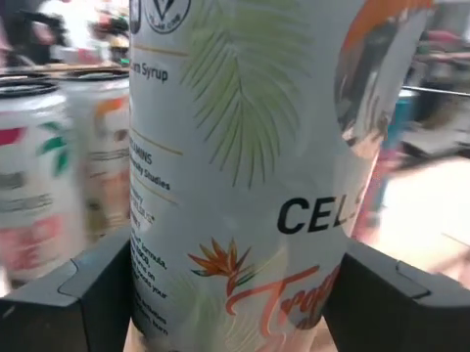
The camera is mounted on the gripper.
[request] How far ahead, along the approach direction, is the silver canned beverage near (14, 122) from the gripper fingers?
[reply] 5.9 cm
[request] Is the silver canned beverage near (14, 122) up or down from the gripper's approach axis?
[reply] up
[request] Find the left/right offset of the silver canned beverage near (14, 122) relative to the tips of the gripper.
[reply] left by 9.9 cm
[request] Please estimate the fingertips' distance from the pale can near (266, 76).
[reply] 7.2 cm
